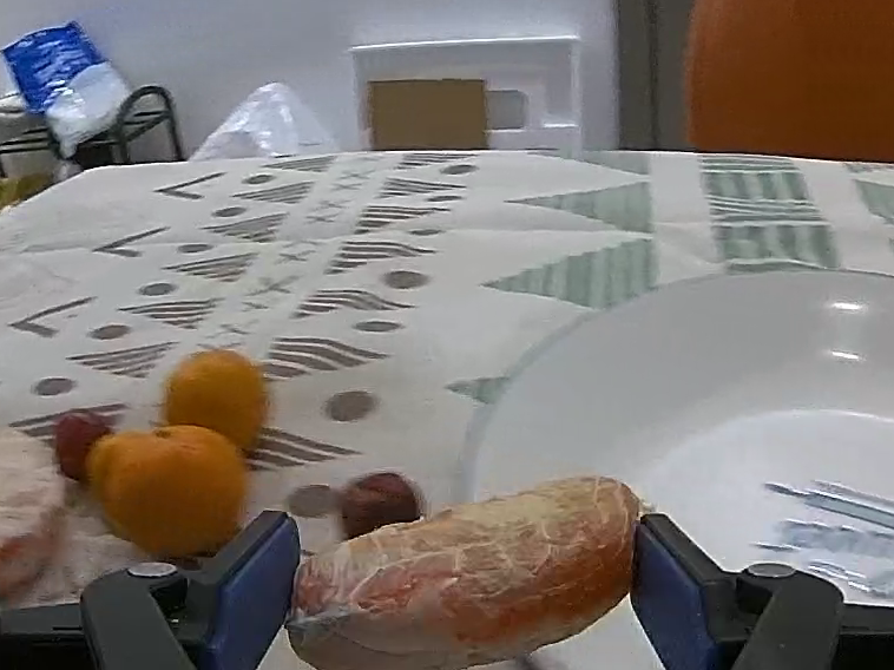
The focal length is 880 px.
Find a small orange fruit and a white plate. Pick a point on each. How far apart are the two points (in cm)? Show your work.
Small orange fruit: pixel (216, 388), depth ~ 27.9 cm
White plate: pixel (885, 437), depth ~ 25.6 cm
Gap in the image plane ~ 21.5 cm
Depth gap = 27.9 - 25.6 = 2.3 cm
Total distance = sqrt(gap in the image plane**2 + depth gap**2) = sqrt(21.5**2 + 2.3**2) = 21.6 cm
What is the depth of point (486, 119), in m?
1.721
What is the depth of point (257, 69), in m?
1.842
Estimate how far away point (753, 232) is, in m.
0.392
